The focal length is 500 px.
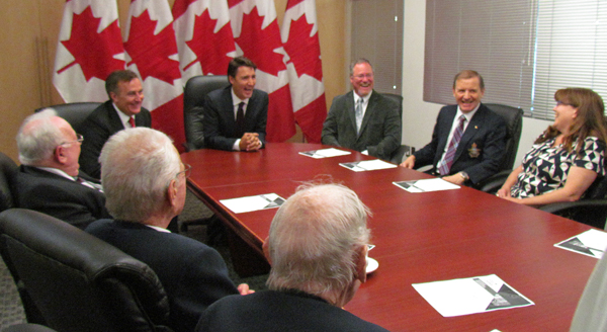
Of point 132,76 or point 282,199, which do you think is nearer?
point 282,199

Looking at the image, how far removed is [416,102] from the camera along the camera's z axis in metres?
5.15

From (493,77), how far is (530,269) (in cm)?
293

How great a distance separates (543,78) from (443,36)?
120 cm

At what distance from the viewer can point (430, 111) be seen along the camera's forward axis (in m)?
4.94

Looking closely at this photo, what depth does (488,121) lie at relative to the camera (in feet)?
10.8

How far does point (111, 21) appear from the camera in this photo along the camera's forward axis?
461 cm

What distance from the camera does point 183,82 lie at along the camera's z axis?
523 cm

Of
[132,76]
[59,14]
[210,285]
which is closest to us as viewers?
[210,285]

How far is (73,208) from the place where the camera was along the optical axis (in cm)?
195

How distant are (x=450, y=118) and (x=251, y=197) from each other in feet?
5.87

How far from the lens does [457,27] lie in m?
4.47

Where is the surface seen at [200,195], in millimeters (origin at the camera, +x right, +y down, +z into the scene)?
(-550, 160, 2670)

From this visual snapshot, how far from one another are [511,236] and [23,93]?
4.50m

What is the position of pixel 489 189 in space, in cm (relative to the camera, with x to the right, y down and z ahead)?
(115, 15, 309)

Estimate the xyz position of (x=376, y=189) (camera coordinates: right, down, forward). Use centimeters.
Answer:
(38, 12, 256)

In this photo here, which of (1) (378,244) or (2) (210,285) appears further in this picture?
(1) (378,244)

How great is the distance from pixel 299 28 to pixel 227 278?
14.8 ft

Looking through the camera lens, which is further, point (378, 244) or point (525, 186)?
point (525, 186)

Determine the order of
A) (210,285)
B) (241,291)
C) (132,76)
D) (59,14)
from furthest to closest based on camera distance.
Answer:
1. (59,14)
2. (132,76)
3. (241,291)
4. (210,285)

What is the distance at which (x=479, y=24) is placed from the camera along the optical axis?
4.25 metres

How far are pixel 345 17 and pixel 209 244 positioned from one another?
3556 millimetres

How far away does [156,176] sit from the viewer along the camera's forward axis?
144 centimetres
